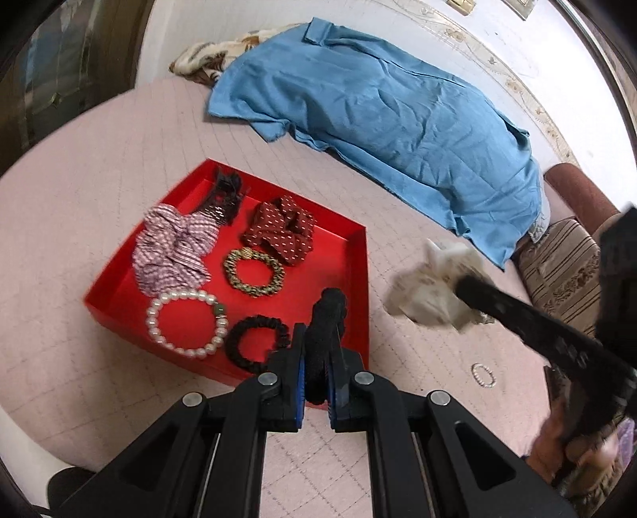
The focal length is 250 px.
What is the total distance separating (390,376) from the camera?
9.51 inches

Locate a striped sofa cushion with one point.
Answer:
(565, 271)

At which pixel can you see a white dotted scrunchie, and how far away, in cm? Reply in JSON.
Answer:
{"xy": [434, 287], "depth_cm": 15.9}

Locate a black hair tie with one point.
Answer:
(329,319)

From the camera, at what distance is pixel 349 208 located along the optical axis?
404 millimetres

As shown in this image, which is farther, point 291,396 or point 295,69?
point 295,69

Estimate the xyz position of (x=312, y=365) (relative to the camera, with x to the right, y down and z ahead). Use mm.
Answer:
(-1, 40, 95)

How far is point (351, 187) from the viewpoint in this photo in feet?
1.504

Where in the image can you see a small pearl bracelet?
(484, 375)

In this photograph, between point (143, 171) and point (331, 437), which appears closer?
point (331, 437)

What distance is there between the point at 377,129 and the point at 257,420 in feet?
1.878

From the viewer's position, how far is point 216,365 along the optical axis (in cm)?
17.1

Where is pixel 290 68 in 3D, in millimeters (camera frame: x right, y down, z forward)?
(-61, -482, 446)

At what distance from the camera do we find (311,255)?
296 mm

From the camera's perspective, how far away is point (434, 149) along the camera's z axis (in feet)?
1.602

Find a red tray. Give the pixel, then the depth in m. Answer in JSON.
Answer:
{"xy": [360, 255], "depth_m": 0.301}

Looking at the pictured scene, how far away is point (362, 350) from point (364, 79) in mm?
613

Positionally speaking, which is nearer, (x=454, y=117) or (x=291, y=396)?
(x=291, y=396)

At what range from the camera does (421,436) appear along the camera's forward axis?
6.1cm

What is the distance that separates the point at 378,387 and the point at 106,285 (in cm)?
20.6

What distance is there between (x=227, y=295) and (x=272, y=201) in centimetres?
14.0

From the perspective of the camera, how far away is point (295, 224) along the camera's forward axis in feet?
0.886

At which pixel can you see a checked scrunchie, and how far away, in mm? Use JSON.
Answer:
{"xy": [175, 247], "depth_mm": 188}
